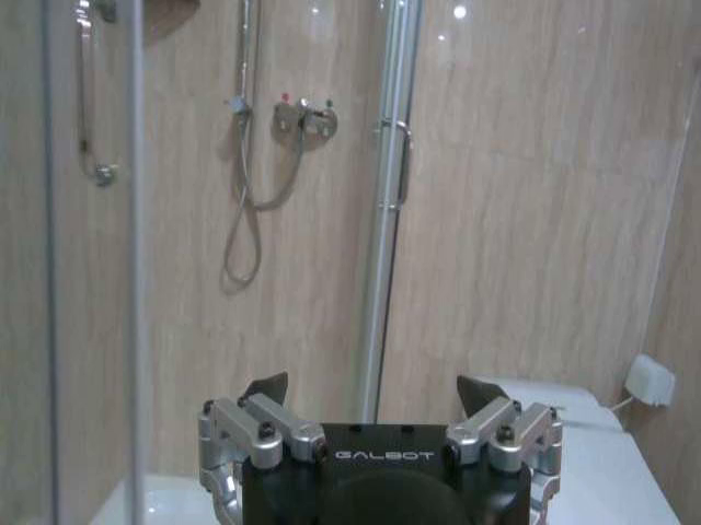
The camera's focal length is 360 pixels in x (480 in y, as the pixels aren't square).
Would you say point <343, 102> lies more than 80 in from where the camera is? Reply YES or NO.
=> NO
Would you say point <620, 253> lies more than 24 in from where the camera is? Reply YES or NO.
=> YES
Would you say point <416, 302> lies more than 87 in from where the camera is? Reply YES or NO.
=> NO
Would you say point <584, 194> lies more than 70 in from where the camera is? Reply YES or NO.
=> NO
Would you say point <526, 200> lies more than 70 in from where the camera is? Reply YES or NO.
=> NO
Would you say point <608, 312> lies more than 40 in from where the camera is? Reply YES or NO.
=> YES
